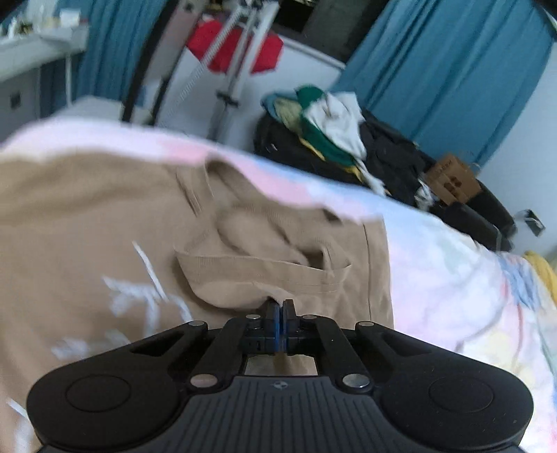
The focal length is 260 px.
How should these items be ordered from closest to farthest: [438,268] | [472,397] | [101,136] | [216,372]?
[472,397] < [216,372] < [101,136] < [438,268]

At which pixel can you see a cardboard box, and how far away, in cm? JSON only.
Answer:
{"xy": [452, 179], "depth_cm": 160.0}

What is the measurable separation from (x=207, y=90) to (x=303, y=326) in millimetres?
1588

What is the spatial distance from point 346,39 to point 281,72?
0.57 metres

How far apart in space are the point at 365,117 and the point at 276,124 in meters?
0.48

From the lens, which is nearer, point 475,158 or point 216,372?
point 216,372

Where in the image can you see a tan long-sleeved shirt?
(87, 223)

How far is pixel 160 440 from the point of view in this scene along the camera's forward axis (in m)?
0.04

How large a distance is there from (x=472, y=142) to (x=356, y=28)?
4.204ft

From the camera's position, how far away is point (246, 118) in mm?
1572

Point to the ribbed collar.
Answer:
[264,268]

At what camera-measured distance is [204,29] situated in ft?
2.93

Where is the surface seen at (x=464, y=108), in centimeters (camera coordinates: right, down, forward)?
(140.0, -105.1, 144.7)

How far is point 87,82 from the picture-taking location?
1.21 metres

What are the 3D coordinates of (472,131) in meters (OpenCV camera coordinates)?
(1.539, -0.924, 1.564)

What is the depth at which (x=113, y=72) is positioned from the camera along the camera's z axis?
4.018 ft

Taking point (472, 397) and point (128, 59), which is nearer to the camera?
point (472, 397)

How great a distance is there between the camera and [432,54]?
1.22 metres

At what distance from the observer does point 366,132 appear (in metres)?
1.17

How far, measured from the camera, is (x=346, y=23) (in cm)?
129.5
